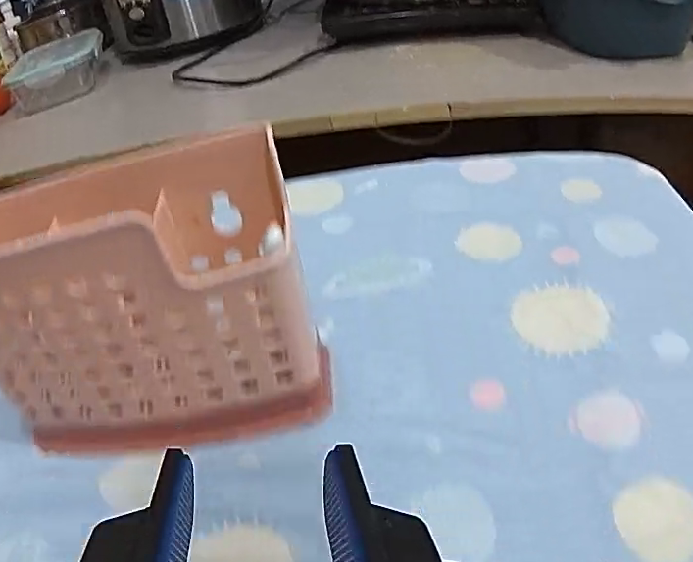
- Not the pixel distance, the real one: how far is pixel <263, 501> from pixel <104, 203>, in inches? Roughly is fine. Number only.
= 7
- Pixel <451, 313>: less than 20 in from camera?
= yep
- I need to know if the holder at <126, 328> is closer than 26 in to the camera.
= yep
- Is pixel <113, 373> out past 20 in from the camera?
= nope
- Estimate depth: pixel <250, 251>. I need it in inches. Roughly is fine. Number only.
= 13
